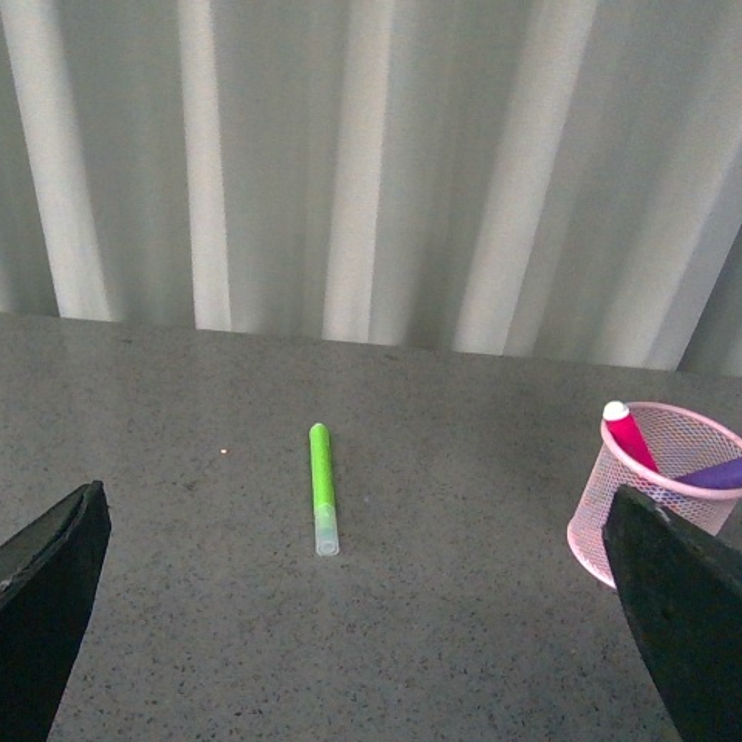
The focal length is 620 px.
1. Operator check: the pink pen at 620,421 left or right of TCP?
right
2. What's the remaining forward stroke to the pink pen at 620,421? Report lengths in centimetres.
25.0 cm
